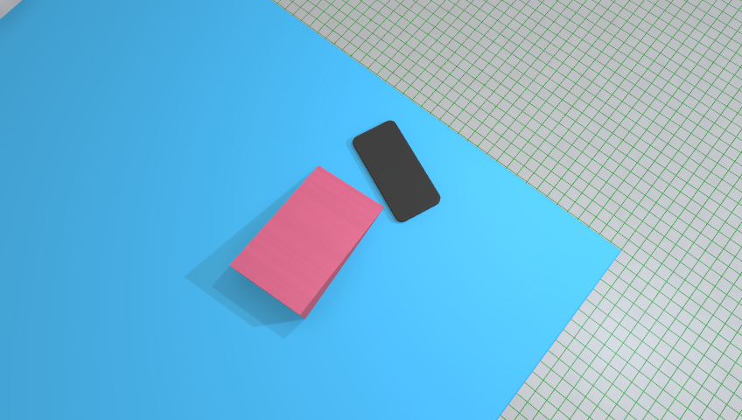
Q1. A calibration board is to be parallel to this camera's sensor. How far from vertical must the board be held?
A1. 72 degrees

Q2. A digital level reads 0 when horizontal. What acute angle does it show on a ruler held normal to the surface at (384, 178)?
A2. 90 degrees

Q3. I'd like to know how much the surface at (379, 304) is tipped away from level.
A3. 0 degrees

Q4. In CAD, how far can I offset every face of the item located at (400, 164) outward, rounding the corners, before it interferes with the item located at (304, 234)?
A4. 5mm

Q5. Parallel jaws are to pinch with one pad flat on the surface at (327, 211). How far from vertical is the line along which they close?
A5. 13 degrees

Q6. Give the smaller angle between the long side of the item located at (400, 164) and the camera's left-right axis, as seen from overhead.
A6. 62 degrees

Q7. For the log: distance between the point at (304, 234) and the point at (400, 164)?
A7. 172mm

